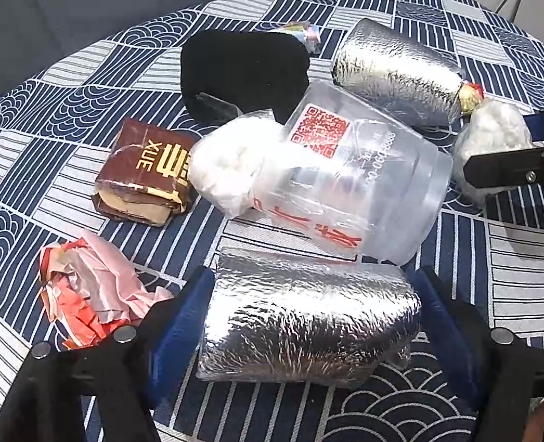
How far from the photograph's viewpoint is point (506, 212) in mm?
165

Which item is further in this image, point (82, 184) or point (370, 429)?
point (82, 184)

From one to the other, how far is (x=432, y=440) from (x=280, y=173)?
13.2 centimetres

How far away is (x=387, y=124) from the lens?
0.407ft

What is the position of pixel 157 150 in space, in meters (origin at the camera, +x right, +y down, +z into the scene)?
(-0.068, -0.040, 0.178)

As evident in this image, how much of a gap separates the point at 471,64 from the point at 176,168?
0.305 meters

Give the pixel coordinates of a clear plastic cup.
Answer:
[351,189]

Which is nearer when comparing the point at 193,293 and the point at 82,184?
the point at 193,293

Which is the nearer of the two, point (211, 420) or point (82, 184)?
point (211, 420)

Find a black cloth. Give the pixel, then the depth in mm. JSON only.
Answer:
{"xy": [243, 70], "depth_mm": 175}

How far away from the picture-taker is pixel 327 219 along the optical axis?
0.127m

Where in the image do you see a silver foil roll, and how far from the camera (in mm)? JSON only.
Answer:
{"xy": [304, 324], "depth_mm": 96}

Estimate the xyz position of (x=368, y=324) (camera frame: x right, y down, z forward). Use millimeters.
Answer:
(31, 34, 98)

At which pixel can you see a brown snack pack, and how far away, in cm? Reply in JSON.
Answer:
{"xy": [142, 175], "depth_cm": 16.9}

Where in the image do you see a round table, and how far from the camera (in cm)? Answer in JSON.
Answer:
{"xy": [527, 289], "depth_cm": 13.4}

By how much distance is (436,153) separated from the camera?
12.3 cm

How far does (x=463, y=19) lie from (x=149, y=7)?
1.389ft

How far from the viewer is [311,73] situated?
0.251 metres

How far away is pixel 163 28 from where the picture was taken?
31.2 cm

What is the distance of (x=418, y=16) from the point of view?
1.056 ft

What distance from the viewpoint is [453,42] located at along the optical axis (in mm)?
282

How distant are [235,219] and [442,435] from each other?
15.1 cm

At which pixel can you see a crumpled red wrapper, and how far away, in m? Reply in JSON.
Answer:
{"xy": [91, 293], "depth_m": 0.115}
